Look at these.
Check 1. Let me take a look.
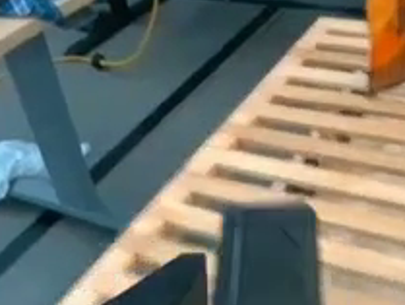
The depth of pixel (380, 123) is 36 cm.
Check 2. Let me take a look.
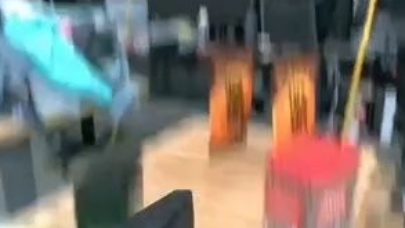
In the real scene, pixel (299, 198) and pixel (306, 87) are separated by 22 cm, point to point.
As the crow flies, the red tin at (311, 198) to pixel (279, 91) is 21 cm.
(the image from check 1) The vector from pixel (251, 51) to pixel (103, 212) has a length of 115 cm.
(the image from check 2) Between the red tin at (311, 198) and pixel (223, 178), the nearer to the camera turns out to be the red tin at (311, 198).
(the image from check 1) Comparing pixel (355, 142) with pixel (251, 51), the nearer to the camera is pixel (355, 142).
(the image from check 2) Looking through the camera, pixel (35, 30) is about 134 cm away.
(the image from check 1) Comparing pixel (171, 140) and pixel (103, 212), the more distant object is pixel (171, 140).
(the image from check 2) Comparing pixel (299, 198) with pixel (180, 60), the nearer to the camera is pixel (299, 198).
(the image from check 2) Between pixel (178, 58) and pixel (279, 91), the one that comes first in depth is pixel (279, 91).
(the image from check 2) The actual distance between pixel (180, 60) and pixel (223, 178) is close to 219 cm.
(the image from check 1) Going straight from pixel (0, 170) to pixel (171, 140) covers 58 cm.
